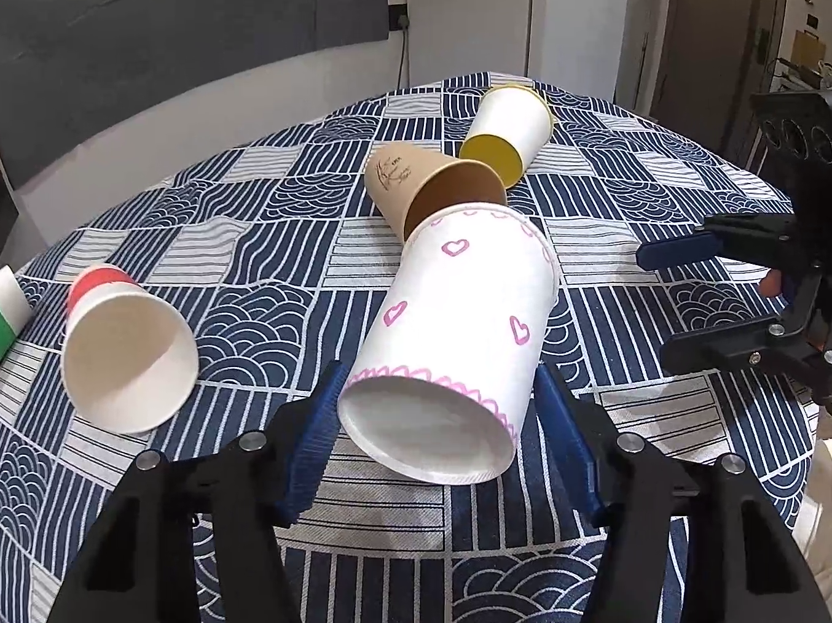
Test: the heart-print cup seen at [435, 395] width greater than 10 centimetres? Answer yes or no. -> No.
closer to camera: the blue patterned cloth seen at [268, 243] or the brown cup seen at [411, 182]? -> The brown cup.
